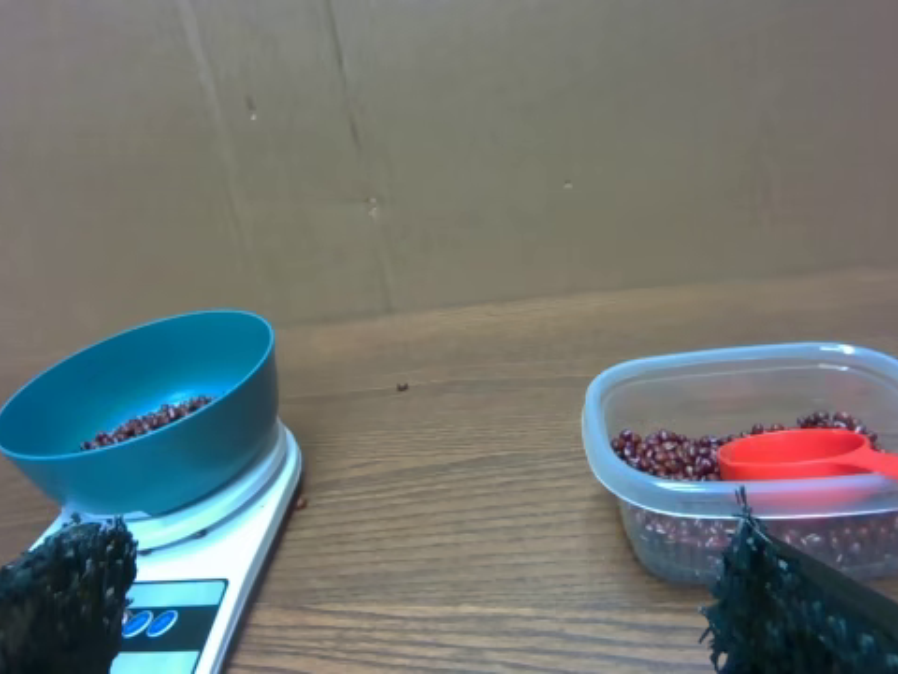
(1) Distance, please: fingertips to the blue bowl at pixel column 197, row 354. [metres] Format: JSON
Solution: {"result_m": 0.395}
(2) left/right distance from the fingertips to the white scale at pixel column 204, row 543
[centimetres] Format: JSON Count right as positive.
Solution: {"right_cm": -12.9}
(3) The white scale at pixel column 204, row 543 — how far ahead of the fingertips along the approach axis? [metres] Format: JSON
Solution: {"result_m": 0.190}
